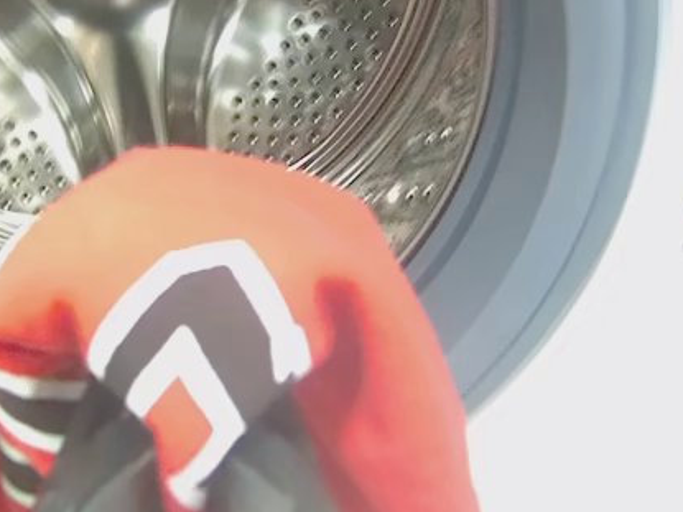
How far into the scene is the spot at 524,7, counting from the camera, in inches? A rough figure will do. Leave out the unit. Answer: 11
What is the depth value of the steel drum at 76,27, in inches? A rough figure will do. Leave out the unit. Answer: 23
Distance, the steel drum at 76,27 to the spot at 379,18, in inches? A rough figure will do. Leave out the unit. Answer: 9
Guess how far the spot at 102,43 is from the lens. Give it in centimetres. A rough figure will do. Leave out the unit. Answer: 58
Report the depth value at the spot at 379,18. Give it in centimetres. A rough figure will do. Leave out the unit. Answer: 64
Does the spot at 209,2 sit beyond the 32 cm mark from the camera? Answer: yes
